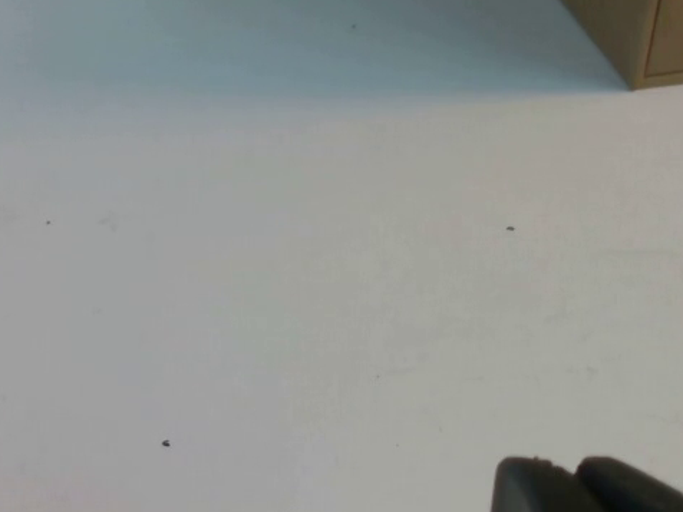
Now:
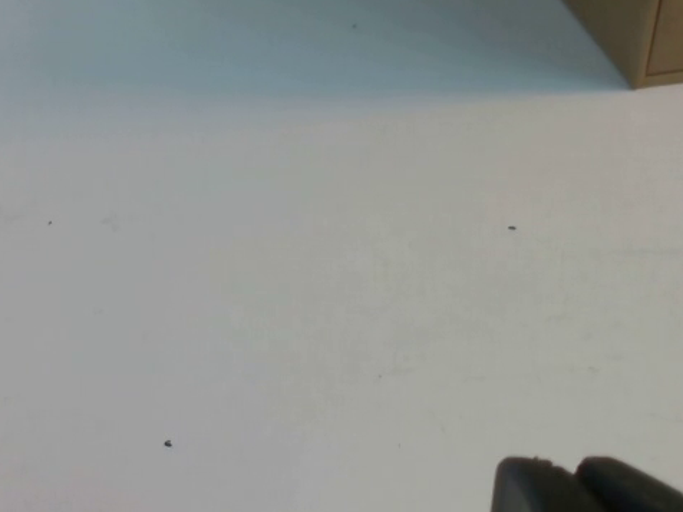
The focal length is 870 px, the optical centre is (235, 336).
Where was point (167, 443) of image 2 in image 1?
[164, 443]
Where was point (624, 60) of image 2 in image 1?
[623, 62]
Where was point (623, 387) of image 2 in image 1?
[621, 389]
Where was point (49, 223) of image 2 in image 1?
[47, 223]
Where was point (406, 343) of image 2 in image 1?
[404, 344]
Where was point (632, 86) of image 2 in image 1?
[630, 88]
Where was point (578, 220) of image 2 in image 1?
[577, 221]
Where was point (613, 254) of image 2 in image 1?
[611, 255]
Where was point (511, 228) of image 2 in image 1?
[509, 229]
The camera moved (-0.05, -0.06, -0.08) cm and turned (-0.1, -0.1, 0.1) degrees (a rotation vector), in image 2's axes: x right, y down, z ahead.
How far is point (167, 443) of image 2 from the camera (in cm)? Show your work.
Match in image 1: (164, 443)
Lens distortion: small
With the camera's turn undone = (164, 443) rotated by (0.1, 0.1, -0.1) degrees = (166, 442)
Disparity in x = 166 - 167 = -1 px, too small to triangulate
Depth ≈ 28.9 cm
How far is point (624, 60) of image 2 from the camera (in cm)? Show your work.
Match in image 1: (623, 62)
Lens distortion: small
With the camera's turn undone = (623, 62) rotated by (0.1, 0.1, -0.1) degrees = (625, 59)
Disparity in x = 625 - 624 = 1 px, too small to triangulate
Depth ≈ 41.5 cm
